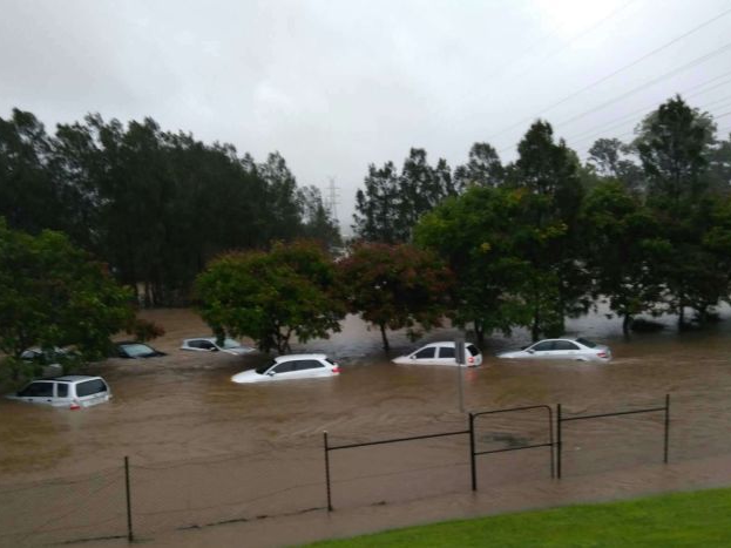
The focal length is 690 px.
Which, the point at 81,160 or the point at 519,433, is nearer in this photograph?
the point at 519,433

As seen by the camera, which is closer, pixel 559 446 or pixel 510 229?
pixel 559 446

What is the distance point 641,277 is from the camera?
1282 inches

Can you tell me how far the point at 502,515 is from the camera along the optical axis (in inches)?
402

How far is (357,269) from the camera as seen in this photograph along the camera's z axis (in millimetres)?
29312

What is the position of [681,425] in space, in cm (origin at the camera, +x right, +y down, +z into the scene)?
(748, 359, 1658)

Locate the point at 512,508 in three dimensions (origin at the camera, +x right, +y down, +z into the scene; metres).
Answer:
(2.33, 3.73, 11.06)

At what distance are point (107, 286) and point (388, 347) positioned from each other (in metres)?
12.9

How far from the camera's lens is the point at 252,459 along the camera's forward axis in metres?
14.7

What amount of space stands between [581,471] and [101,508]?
8.68 meters

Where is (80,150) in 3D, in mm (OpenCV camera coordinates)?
(-24125, -10422, 57991)

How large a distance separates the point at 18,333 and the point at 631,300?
83.5ft

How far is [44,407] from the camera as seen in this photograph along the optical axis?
20564mm

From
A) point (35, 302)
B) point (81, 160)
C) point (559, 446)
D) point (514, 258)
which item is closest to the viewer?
point (559, 446)

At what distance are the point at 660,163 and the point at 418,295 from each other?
15225 millimetres

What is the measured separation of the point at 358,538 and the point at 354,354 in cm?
2204

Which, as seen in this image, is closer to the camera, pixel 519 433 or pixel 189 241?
pixel 519 433

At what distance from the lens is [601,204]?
32638 millimetres

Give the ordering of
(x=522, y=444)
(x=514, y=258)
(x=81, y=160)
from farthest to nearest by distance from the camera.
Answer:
(x=81, y=160) → (x=514, y=258) → (x=522, y=444)

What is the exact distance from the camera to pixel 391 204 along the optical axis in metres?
64.6

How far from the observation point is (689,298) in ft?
106

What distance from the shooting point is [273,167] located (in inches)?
2763

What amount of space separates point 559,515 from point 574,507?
0.62 metres
